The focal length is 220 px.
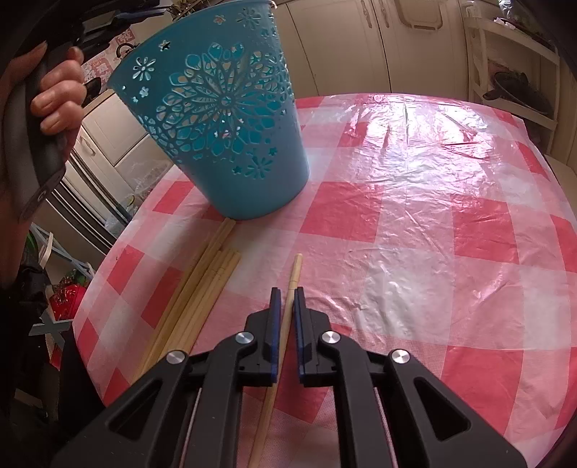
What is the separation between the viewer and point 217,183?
6.09 inches

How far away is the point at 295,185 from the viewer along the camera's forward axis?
0.18 meters

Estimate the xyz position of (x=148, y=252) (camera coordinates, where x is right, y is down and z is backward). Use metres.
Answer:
(-0.155, 0.012, -0.211)

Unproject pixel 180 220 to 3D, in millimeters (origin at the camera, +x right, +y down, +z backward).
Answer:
(-119, -23, -225)

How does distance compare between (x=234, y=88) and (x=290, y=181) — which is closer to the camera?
(x=234, y=88)

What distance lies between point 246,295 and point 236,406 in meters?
0.10

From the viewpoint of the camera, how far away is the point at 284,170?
16.4 cm

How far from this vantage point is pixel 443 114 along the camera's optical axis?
7.72 inches

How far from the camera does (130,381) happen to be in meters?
0.12

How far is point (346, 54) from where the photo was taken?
0.70 meters

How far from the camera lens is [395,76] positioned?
2.247ft

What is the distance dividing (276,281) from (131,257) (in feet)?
0.64

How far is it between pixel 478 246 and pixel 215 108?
18.5cm

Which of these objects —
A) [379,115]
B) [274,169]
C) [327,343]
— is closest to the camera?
[327,343]

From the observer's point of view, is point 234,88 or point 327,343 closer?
point 327,343

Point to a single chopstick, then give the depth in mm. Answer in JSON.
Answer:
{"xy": [293, 284], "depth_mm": 137}

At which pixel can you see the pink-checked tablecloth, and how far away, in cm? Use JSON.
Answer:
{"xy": [415, 202], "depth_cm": 14.5}

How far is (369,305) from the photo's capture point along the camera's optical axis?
4.53 inches

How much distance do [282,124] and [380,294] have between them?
4.97 inches
